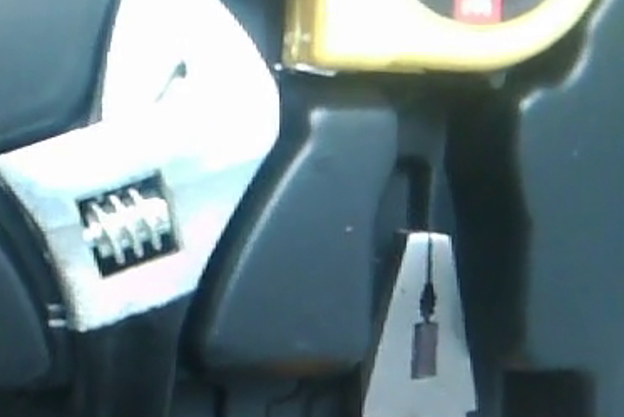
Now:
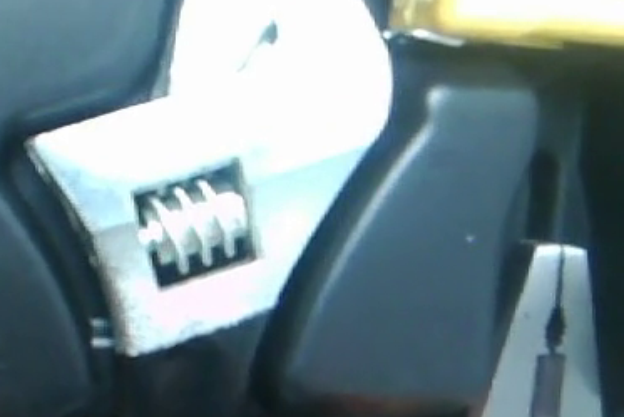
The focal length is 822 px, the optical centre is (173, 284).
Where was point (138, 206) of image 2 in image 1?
[81, 211]
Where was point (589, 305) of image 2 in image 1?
[455, 281]
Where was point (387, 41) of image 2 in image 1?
[277, 72]
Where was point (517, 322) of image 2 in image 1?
[396, 297]
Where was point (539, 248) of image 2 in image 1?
[411, 236]
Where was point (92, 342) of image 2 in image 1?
[49, 322]
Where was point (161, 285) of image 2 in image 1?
[103, 274]
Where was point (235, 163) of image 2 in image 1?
[157, 174]
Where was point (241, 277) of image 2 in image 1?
[168, 265]
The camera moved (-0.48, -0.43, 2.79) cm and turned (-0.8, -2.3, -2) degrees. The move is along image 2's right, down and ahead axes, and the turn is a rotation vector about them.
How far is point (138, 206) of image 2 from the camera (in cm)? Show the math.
In image 1: (81, 211)
Lens distortion: small
Without the rotation = (81, 211) rotated by (0.8, 2.3, 2) degrees = (117, 197)
Shift in x = 117 - 138 = -21 px
Pixels from centre = 117 - 173 = -56 px
Depth = (focal length × move right - pixels from centre × move ahead) / shift = (822 × (-0.48) - (-56) × 2.79) / (-21) = (-394.56 - (-156.24)) / (-21) = -238.32 / (-21) = 11.3 cm
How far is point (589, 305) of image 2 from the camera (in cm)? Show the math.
In image 1: (455, 281)
Lens distortion: small
Without the rotation = (455, 281) rotated by (0.8, 2.3, 2) degrees = (493, 280)
Shift in x = 493 - 589 = -96 px
Pixels from centre = 493 - 173 = 320 px
Depth = (focal length × move right - pixels from centre × move ahead) / shift = (822 × (-0.48) - 320 × 2.79) / (-96) = (-394.56 - 892.8) / (-96) = -1287.36 / (-96) = 13.4 cm
